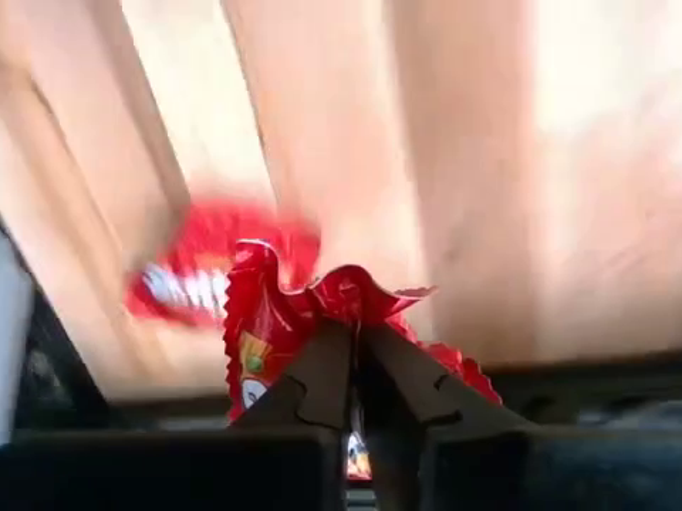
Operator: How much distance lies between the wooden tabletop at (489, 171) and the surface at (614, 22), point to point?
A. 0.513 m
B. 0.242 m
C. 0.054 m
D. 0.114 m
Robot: C
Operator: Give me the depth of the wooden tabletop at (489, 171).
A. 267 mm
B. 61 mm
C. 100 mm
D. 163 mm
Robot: D
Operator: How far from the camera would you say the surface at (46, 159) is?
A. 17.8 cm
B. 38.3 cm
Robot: A
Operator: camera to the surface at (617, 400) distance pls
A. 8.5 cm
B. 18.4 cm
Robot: B
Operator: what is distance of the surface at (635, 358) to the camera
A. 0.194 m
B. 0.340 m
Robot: A
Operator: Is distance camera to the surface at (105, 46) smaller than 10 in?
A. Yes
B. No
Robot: A
